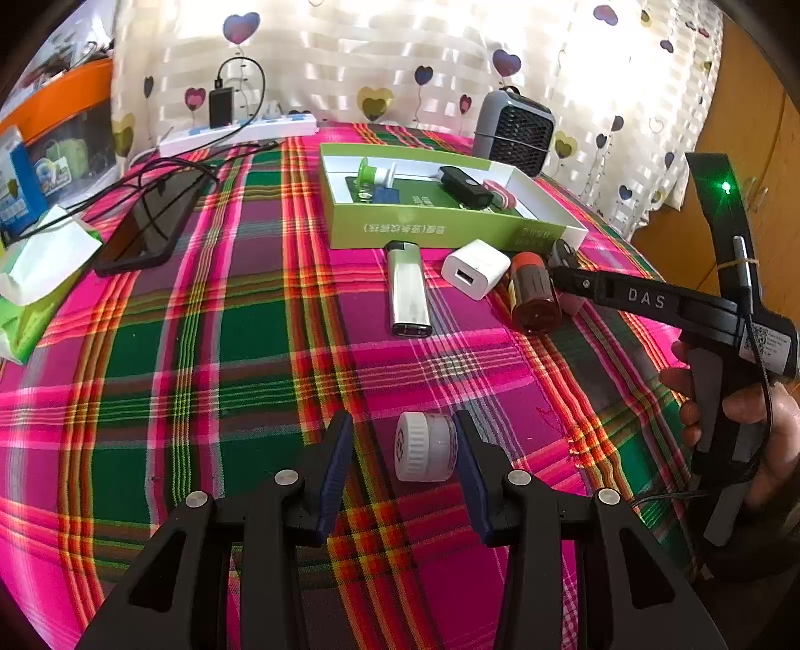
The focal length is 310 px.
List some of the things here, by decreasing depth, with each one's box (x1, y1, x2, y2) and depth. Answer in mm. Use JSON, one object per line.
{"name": "white power strip", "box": [158, 114, 318, 157], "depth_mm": 366}
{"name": "gray portable heater", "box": [472, 90, 556, 178], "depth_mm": 320}
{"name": "green cardboard box", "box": [320, 143, 588, 253], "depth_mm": 202}
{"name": "white USB charger", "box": [442, 240, 510, 300], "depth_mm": 183}
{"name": "brown glass bottle", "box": [509, 252, 562, 335], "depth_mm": 166}
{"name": "silver lighter", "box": [385, 241, 432, 338], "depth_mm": 162}
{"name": "small white-capped jar", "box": [394, 412, 458, 482], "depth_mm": 106}

